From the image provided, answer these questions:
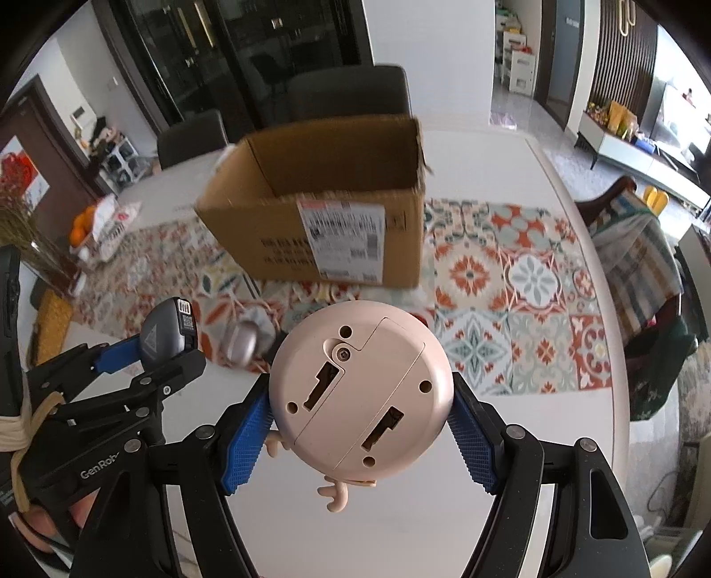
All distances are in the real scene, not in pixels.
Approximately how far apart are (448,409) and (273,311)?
0.943 feet

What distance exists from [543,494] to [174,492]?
44.9 cm

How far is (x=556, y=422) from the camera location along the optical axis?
22.2 centimetres

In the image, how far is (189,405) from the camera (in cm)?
29.6

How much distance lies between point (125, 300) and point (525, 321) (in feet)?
2.282

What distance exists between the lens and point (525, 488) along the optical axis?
49 mm

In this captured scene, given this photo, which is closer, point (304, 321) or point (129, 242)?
point (304, 321)

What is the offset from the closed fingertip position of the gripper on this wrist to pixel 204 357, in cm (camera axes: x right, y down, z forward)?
(-9.8, -0.5, 2.0)

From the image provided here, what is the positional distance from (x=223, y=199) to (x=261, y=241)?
84mm

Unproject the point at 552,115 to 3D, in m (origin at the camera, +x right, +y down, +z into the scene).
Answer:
(2.074, -2.051, 1.850)

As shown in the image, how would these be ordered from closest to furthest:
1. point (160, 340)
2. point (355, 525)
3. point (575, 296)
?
point (160, 340) < point (355, 525) < point (575, 296)

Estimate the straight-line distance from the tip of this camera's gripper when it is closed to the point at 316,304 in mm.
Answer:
216

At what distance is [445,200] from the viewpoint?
38.5cm

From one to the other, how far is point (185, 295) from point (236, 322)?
0.506ft

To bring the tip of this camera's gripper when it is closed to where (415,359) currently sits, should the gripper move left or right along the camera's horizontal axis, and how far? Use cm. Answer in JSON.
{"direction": "right", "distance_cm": 1.8}

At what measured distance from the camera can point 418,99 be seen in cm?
108.4

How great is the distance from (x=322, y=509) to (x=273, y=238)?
0.932ft

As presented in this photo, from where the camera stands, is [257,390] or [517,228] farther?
[517,228]

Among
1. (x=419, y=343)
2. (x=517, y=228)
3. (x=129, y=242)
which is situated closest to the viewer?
(x=419, y=343)

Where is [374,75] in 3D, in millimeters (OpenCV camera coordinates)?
(41, -641, 561)

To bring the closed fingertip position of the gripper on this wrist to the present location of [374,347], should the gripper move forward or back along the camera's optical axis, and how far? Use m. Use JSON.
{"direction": "back", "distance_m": 0.038}

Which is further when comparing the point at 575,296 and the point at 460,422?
the point at 575,296

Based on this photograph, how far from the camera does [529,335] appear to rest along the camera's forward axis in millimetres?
272

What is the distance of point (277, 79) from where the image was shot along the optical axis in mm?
1105

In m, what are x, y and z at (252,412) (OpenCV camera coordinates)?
(-0.037, 0.037, 0.086)

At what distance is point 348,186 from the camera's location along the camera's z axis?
1.169 ft

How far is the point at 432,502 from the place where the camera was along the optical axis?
21.2cm
